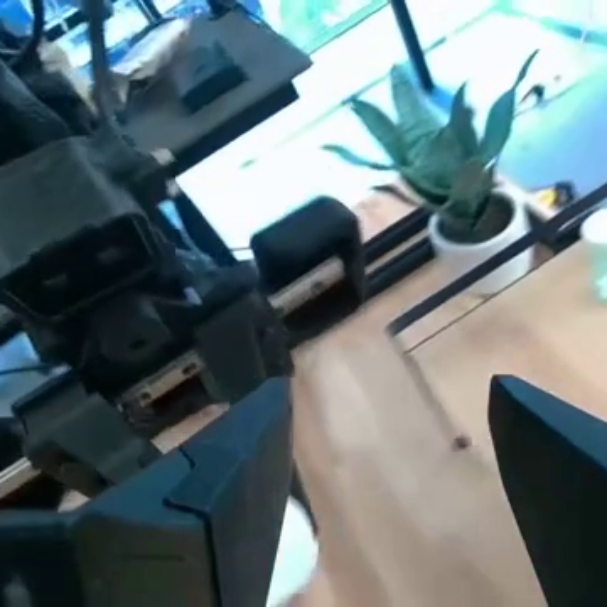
**How far does the potted plant @ (447, 144) sit to either side of the jaws?
1) 81 millimeters to the right
2) 81 millimeters to the left**
1

**I need the approach-axis distance from the fingertips to the potted plant @ (447, 144).
1) 441 millimeters
2) 225 millimeters**
1

**Should the gripper go up or down in the onboard camera view so it's aimed squarely at the potted plant @ (447, 144)?
1) up
2) down**
1

